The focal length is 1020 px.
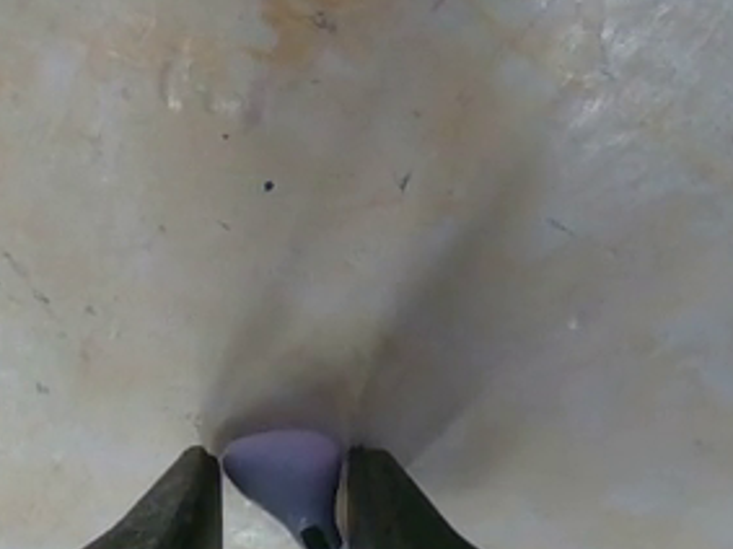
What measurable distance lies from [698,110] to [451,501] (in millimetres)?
67

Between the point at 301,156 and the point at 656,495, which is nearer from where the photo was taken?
the point at 301,156

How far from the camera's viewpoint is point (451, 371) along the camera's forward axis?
0.140 meters

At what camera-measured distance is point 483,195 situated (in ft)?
0.412

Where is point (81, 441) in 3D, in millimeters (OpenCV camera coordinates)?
(-43, 25, 150)

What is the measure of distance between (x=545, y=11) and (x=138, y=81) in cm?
4.7

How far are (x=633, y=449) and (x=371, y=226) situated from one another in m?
0.051

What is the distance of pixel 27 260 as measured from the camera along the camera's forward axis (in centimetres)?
13.3

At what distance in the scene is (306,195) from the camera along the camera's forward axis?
0.415 feet

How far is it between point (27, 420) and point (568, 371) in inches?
3.11

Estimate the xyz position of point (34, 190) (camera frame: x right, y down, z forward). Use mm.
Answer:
(-42, -11, 128)

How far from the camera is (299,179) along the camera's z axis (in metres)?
0.126

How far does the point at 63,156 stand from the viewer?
125 millimetres

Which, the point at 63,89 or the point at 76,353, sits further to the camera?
the point at 76,353

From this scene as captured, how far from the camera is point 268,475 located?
0.144 m

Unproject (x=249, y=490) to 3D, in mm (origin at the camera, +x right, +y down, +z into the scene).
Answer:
(-17, 32, 147)

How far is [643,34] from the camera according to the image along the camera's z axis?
0.115m

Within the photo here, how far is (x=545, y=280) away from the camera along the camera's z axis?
131 millimetres

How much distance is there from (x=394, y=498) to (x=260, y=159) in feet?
0.144

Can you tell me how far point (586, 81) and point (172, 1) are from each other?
0.048 meters
